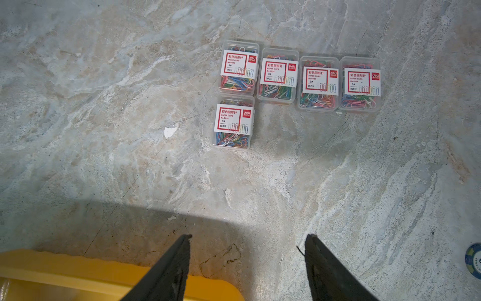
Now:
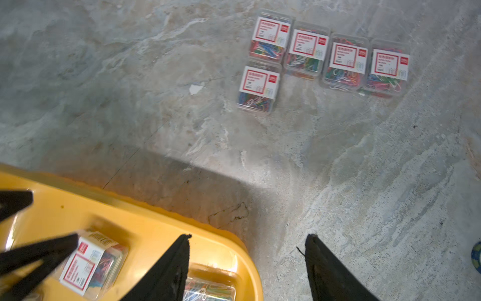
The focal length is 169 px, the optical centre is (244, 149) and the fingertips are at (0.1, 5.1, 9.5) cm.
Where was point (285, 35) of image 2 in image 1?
[253, 65]
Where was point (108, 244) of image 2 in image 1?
out of view
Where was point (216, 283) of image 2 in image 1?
out of view
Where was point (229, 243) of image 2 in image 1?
out of view
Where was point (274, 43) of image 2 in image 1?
[244, 75]
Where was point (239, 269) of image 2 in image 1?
out of view
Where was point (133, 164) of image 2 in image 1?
[113, 221]
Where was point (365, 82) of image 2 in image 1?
[340, 103]
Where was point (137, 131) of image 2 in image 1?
[113, 185]
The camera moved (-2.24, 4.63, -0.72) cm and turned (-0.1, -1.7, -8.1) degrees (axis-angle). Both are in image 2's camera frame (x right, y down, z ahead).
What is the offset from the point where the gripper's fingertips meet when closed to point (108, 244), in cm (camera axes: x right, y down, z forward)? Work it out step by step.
Match in image 1: out of view, so can't triangulate
Depth by eye ≈ 20.6 cm
Right of the camera ≈ -16.5 cm
Down from the camera ≈ 10.9 cm
From the fingertips = (right, down, depth) − fingertips = (-16.5, 10.9, 20.6) − (0.1, 5.1, 9.5) = (-16.6, 5.8, 11.1) cm
Between the fingers? no
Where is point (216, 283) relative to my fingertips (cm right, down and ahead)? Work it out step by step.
Match in image 1: out of view, so can't triangulate
Depth by eye ≈ 20.6 cm
Right of the camera ≈ -3.4 cm
Down from the camera ≈ 15.3 cm
From the fingertips = (right, down, depth) − fingertips = (-3.4, 15.3, 20.6) − (0.1, 5.1, 9.5) = (-3.5, 10.2, 11.1) cm
Between the fingers? no
